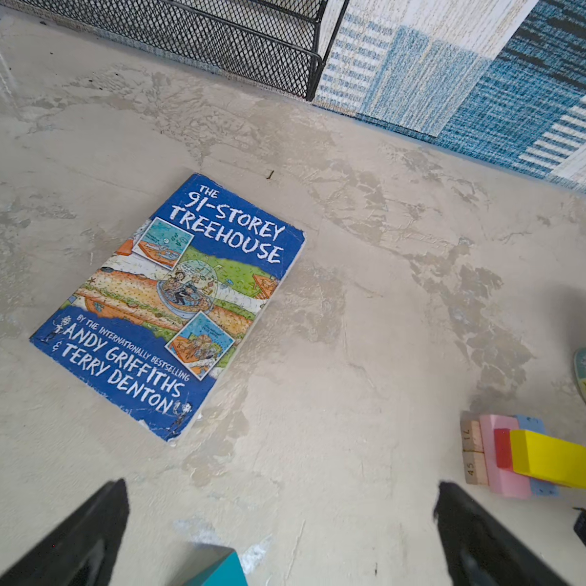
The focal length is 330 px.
- How far are the gripper fingertips from the blue paperback @ x=169, y=304? (in cm) Round it.
- roughly 20cm
- How far forward of the tool tip is the red block @ x=501, y=449, along the tool axis? (in cm) Round it.
- Estimated 12cm.
- Is it a move to the right to line the TCP up with the red block @ x=501, y=449?
- Yes
